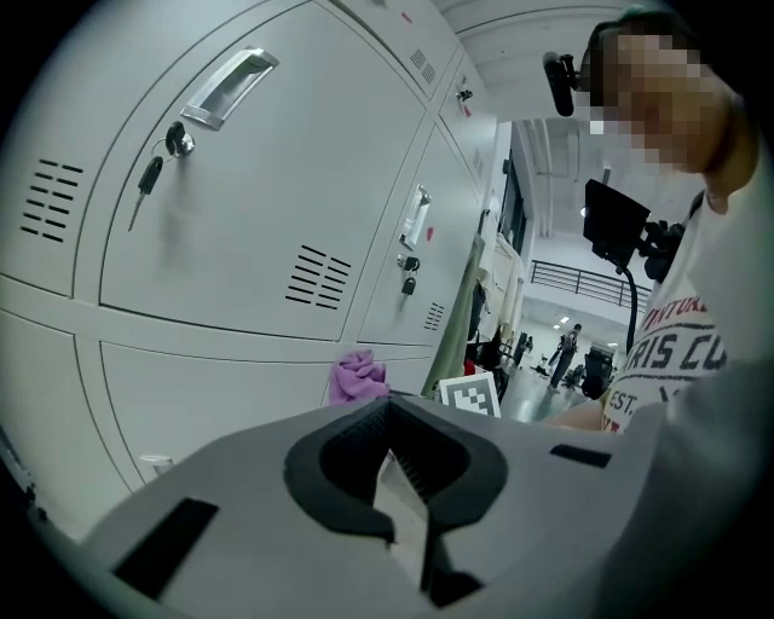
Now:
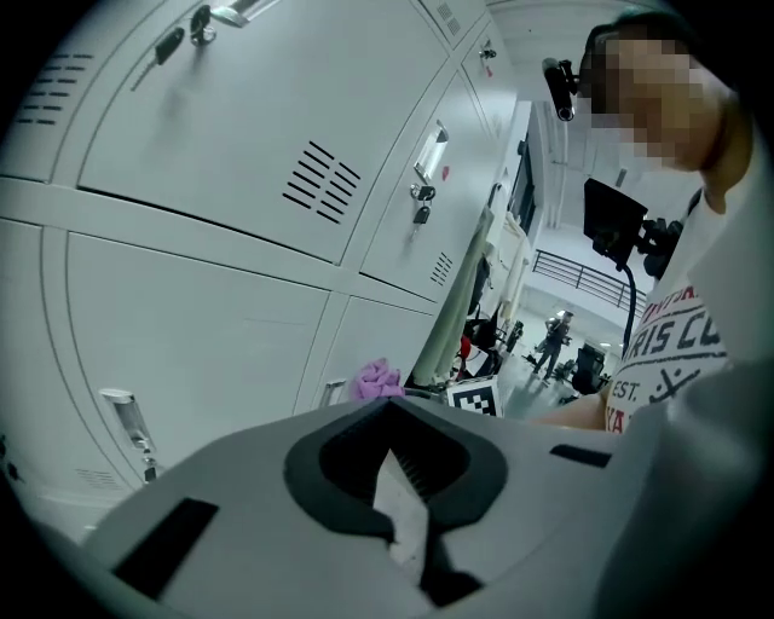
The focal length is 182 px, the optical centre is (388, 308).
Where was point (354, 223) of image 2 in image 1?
[349, 304]
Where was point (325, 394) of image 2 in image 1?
hidden
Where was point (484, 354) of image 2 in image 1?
[489, 374]
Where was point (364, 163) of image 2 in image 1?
[353, 252]
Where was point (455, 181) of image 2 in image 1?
[440, 236]
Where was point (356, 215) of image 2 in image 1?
[350, 298]
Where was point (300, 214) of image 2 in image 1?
[302, 309]
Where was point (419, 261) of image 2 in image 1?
[411, 317]
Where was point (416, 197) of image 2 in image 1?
[403, 267]
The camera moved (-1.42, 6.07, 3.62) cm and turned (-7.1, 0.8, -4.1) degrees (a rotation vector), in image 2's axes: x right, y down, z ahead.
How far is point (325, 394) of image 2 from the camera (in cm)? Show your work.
Match in image 1: hidden, so can't triangulate
Depth by eye ≈ 28.0 cm
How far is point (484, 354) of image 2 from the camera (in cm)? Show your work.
Match in image 1: (489, 374)
Lens distortion: too large to triangulate
Depth by eye ≈ 172.0 cm
